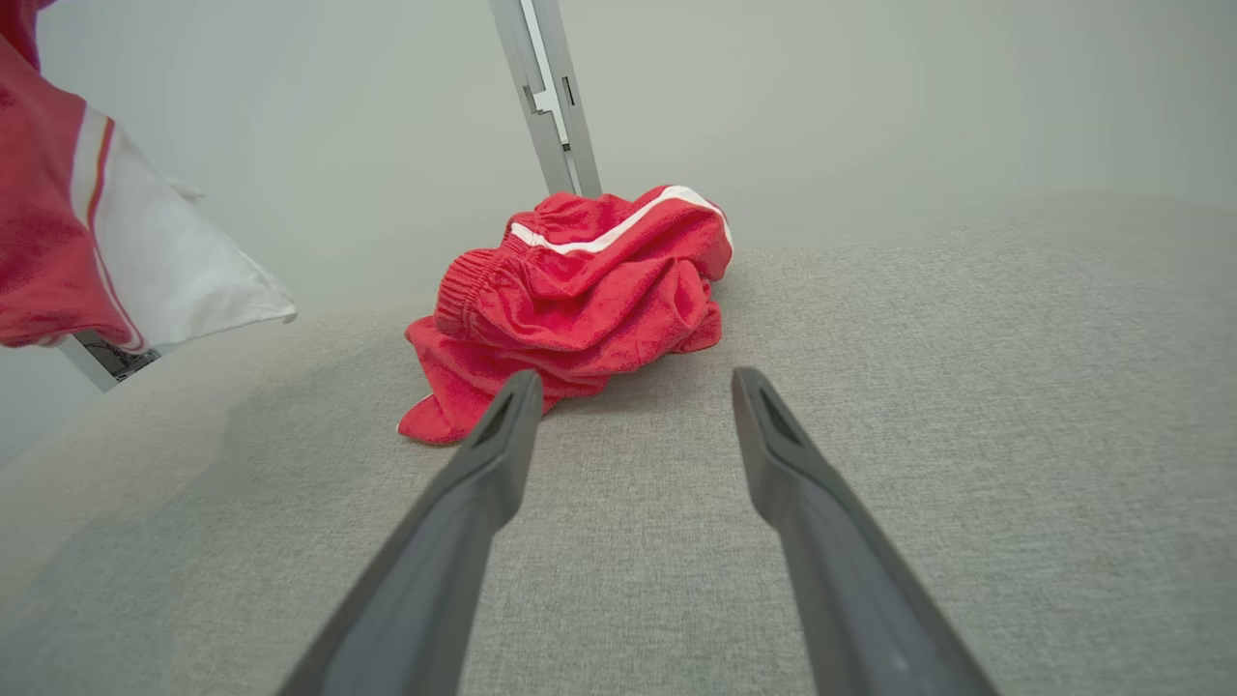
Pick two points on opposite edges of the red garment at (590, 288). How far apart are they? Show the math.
True size: about 19.5 cm
Endpoints: (415, 348), (730, 241)
Apparent size = sqrt((730 - 415)^2 + (348 - 241)^2) = 333 px
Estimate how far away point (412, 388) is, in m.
0.315
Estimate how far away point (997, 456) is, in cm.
18.6
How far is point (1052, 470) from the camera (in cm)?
17.7
